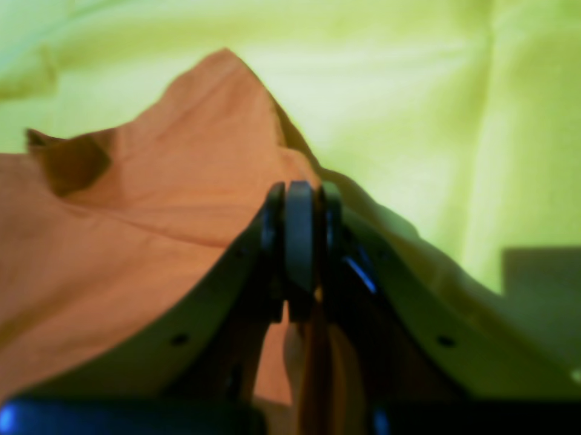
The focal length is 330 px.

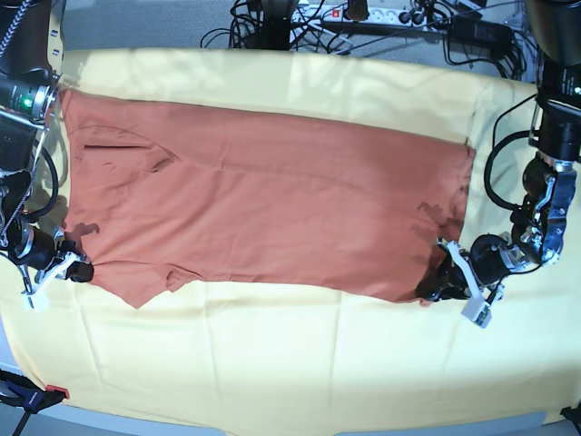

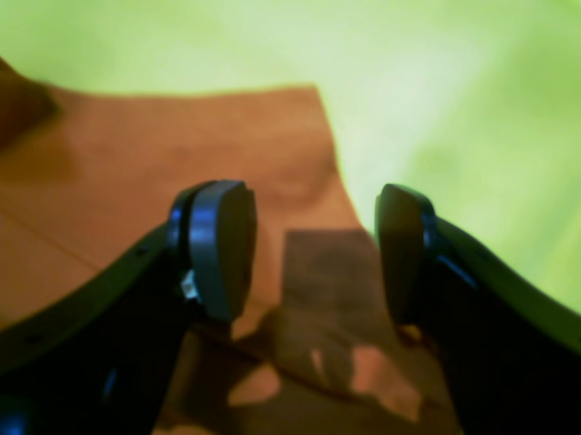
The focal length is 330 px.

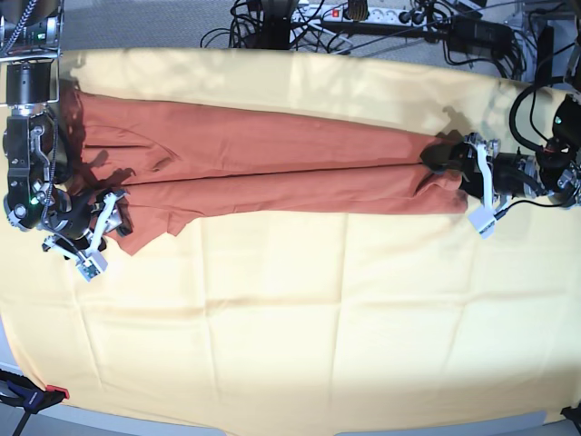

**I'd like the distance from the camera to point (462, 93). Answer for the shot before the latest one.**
13.9 centimeters

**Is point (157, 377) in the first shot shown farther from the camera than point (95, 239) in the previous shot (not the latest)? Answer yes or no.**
no

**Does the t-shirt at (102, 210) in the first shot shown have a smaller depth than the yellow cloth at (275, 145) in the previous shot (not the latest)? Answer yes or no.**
no

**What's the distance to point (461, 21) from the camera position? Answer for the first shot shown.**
14.2 centimeters

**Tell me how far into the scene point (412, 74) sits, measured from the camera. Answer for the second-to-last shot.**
13.7 centimeters

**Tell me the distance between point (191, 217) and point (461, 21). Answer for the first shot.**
15.0 centimeters

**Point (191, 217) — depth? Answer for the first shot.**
15.8 centimeters

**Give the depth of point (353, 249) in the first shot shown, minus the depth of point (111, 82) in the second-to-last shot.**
-4.1 centimeters

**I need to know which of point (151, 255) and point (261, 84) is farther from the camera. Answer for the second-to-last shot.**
point (261, 84)

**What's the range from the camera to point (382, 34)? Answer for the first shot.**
15.4 centimeters

